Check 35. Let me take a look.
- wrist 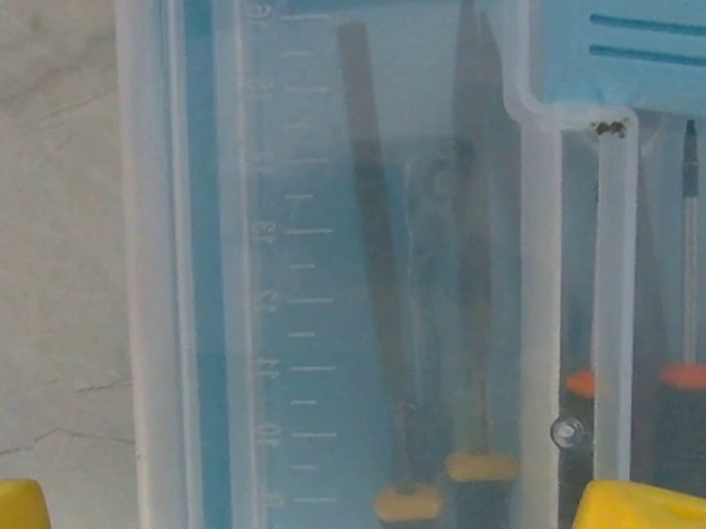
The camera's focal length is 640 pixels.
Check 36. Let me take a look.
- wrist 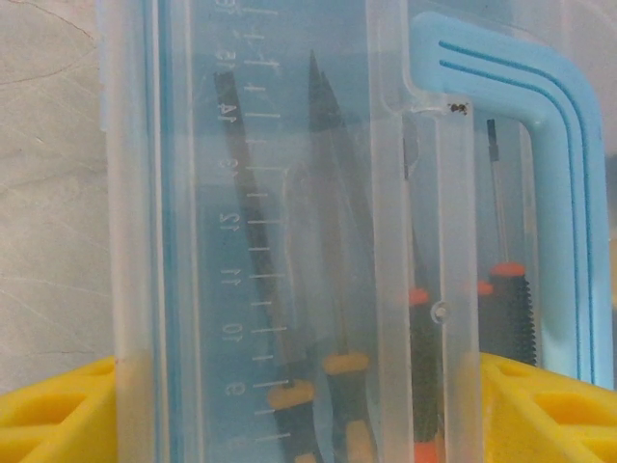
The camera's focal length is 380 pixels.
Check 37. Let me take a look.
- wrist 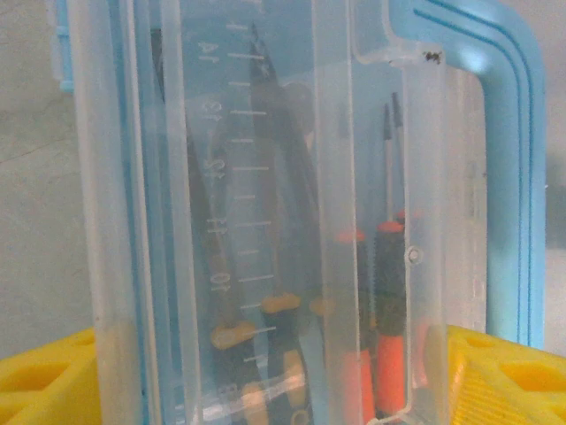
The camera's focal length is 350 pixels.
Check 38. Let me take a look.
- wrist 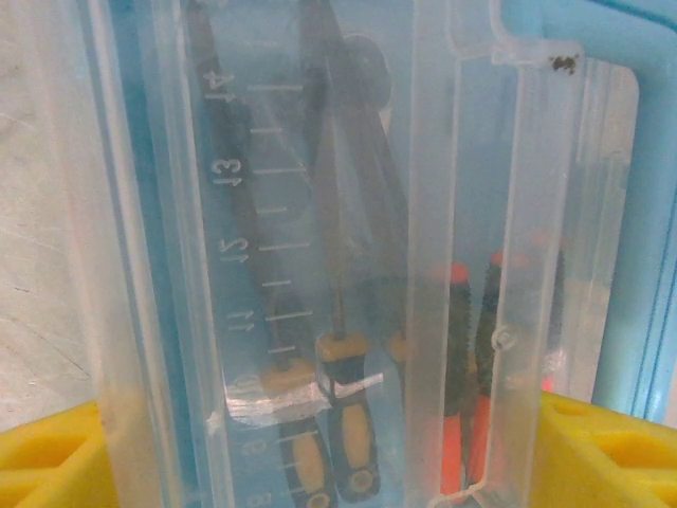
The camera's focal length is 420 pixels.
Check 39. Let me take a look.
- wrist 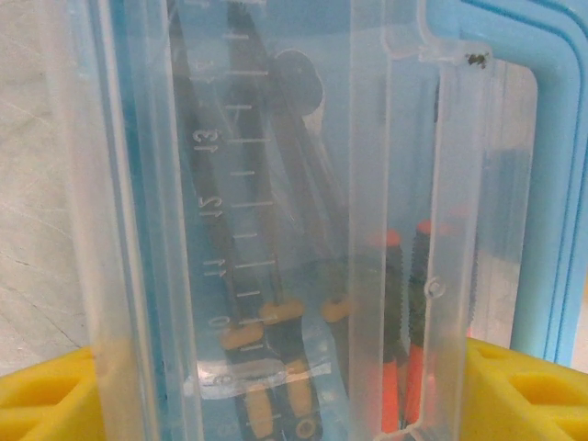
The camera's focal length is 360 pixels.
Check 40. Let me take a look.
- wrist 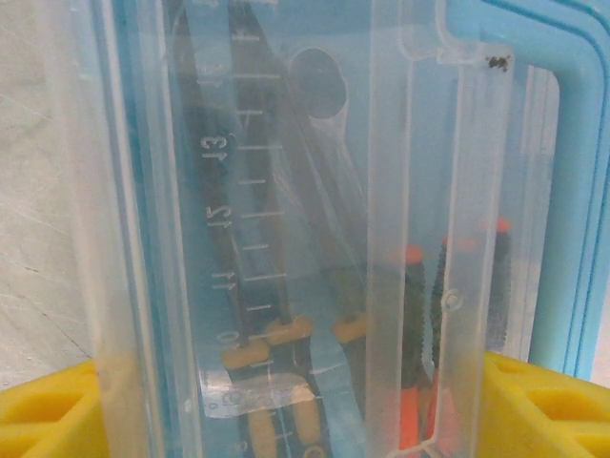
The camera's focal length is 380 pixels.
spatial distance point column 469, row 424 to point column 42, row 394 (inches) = 3.5
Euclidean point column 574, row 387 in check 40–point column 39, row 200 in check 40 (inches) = 6.9
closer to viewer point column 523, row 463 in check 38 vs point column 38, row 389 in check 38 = point column 523, row 463 in check 38
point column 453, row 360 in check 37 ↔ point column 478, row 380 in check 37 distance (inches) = 0.4
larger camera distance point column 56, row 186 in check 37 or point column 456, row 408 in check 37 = point column 56, row 186 in check 37
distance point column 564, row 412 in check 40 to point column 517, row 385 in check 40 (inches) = 0.4
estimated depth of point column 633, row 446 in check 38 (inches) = 2.8
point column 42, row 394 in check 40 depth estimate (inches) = 2.8
